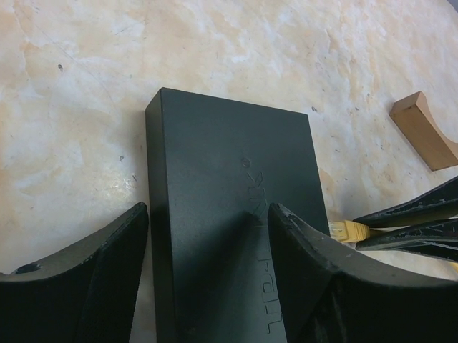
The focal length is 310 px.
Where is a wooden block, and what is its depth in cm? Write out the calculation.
Pixel: (439, 150)
Edges: (402, 99), (452, 166)
Apparent size = sqrt((452 - 402)**2 + (166 - 99)**2) = 84 px
Real size ~ 7.9 cm
Distance from the camera = focal length * real size / apparent size = 310 * 7.9 / 84 = 29.2 cm
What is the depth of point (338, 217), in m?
0.22
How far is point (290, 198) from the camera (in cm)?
17.1
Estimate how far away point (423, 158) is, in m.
0.30
